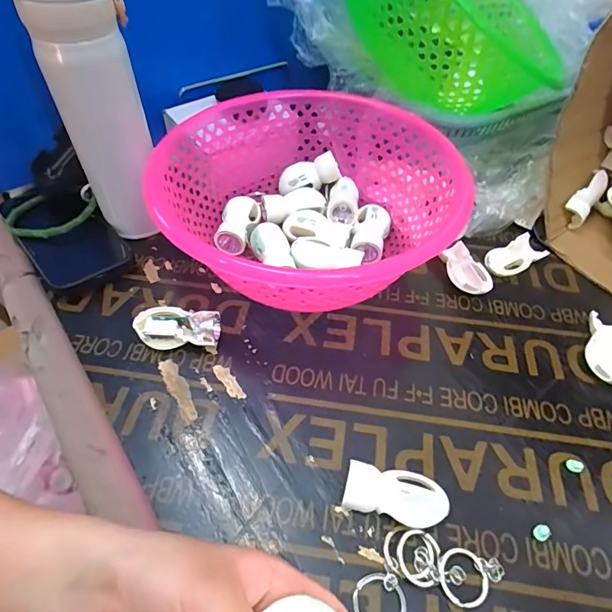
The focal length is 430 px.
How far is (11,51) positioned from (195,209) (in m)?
0.184

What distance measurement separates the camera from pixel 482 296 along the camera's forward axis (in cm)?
39.0

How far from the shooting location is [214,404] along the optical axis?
32.3 centimetres

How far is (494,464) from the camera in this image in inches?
11.73

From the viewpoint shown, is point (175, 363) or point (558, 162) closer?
point (175, 363)

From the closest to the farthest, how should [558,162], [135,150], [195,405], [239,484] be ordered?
[239,484] < [195,405] < [558,162] < [135,150]

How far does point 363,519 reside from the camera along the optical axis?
0.274m

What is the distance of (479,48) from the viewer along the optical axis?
52.0cm

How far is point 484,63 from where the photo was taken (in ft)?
1.685

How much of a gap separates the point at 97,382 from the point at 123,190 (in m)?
0.254

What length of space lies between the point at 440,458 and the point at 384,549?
0.072 m

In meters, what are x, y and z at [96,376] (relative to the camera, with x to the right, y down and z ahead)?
(-0.163, 0.055, 0.334)

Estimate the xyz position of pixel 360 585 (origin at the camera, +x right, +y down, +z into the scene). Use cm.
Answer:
(3.2, 16.3, 25.1)

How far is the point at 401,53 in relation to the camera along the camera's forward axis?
0.380 m

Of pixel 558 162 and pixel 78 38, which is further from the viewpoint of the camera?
pixel 558 162

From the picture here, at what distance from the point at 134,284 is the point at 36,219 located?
0.378ft

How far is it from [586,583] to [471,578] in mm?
68

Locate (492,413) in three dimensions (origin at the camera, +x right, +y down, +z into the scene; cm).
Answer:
(13.9, 8.0, 32.1)

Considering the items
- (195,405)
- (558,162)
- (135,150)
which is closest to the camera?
(195,405)

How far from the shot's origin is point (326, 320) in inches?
14.69

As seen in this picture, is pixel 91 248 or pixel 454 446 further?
pixel 91 248

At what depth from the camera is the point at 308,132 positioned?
1.487ft

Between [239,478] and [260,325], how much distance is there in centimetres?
12.8
